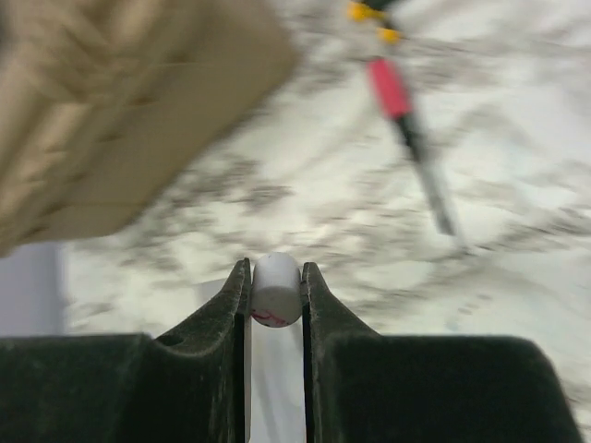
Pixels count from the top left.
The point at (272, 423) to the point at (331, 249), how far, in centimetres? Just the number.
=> 21.2
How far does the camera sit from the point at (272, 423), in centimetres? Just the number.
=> 40.4
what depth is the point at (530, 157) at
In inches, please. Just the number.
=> 10.5
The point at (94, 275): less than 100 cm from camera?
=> Yes
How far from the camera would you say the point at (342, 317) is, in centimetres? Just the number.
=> 8.9
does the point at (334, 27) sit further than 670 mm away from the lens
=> No
